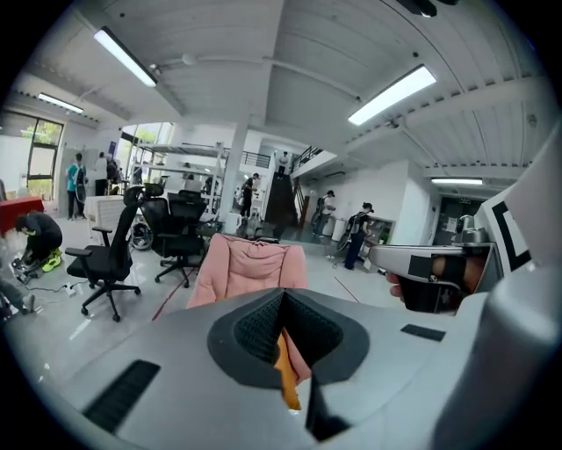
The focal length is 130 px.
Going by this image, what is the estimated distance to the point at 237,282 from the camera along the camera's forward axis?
82.1 centimetres

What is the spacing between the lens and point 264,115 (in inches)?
87.86

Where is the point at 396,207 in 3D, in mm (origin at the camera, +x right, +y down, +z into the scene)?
(2875, -354, 2774)

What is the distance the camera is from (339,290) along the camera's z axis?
2075 mm

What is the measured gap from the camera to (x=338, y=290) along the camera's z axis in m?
2.084

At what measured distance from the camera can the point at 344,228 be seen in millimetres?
4350

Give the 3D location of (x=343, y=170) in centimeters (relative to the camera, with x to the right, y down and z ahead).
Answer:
(248.0, -208.3, 498.4)

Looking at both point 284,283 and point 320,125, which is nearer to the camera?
point 284,283

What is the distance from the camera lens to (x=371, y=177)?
3.674m

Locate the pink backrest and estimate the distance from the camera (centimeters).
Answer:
(250, 267), 87.0 centimeters

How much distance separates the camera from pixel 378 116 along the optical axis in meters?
1.633

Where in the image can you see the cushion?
(288, 381)

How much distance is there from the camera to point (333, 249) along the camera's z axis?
145.18 inches

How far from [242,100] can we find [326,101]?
1.582 meters

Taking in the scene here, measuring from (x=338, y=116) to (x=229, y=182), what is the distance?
2561mm

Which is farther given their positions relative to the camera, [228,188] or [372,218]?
[372,218]

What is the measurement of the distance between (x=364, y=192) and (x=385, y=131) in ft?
7.737

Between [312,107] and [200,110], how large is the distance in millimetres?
2513

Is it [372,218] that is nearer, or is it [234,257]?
[234,257]
